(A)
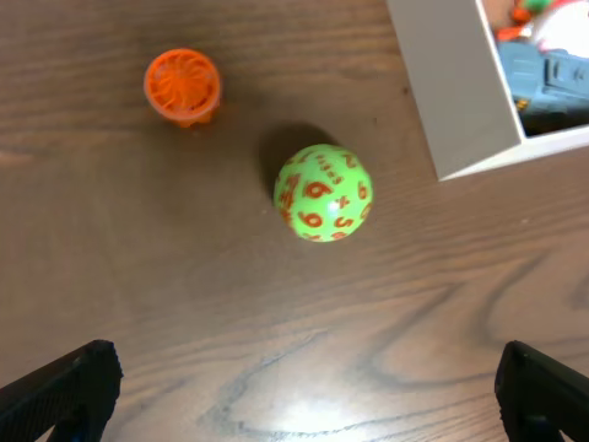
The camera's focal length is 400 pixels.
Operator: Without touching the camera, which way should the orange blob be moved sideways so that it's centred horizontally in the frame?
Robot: Right
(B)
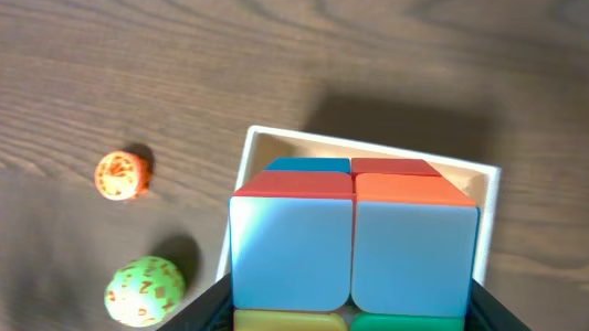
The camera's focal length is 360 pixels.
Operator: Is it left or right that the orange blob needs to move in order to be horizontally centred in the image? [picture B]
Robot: Right
